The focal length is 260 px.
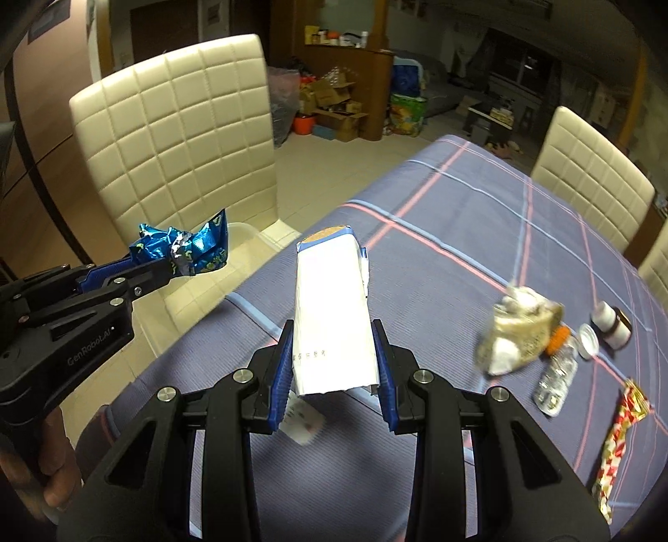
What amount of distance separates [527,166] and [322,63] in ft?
8.744

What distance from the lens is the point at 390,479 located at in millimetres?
118

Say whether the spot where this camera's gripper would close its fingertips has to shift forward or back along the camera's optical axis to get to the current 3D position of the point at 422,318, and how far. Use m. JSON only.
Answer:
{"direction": "forward", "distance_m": 0.067}

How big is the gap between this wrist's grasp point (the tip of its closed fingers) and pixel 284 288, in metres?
0.089

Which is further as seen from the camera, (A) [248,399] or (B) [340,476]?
(B) [340,476]

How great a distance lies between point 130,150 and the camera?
0.294 m

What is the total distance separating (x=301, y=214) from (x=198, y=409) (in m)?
1.424

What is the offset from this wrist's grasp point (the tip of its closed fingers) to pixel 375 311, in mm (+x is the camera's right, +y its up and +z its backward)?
(31, 2, -69)

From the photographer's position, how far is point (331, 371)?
0.087m

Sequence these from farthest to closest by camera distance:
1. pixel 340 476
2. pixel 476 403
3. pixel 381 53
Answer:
pixel 381 53 > pixel 340 476 > pixel 476 403

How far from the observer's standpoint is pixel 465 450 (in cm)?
11.4

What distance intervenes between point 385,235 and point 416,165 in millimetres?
178

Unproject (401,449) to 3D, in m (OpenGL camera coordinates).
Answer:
(0.044, -0.118, -0.132)

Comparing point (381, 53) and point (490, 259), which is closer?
point (490, 259)

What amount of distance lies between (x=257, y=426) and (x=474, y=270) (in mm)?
241

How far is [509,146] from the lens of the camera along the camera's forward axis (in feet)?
8.586

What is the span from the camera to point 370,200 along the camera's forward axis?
28.7 cm

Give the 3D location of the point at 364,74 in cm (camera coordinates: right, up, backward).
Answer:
(25.8, 160.4, -167.9)

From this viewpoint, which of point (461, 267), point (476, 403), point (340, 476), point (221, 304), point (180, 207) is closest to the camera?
point (476, 403)

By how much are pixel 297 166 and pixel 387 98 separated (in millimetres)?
1056

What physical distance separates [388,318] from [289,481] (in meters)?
0.140

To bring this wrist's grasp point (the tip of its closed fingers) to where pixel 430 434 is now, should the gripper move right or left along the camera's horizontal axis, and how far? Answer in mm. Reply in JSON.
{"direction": "right", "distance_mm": 23}

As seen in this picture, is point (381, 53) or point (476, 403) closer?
point (476, 403)

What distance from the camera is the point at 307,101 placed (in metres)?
1.893

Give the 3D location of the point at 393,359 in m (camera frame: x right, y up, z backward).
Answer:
(0.021, -0.032, -0.084)

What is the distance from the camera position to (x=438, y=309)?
20.2 centimetres

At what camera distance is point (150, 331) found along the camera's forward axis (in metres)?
0.309
